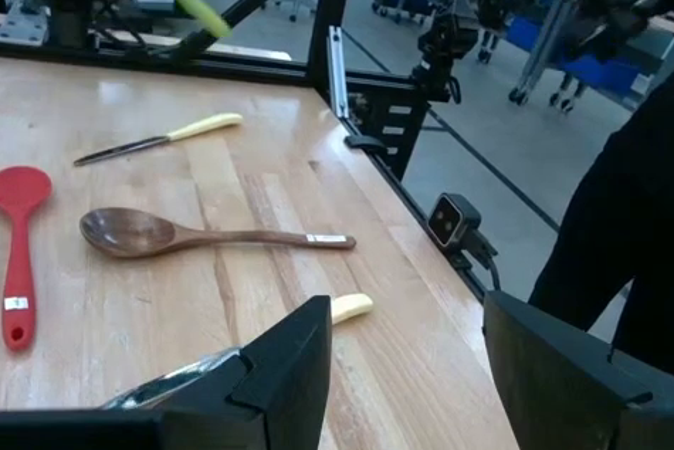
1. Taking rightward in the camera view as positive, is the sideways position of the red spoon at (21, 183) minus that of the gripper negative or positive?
negative
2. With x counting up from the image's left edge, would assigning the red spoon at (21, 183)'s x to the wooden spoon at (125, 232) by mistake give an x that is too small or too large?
too small
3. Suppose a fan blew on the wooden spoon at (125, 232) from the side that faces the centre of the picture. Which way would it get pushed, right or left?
left
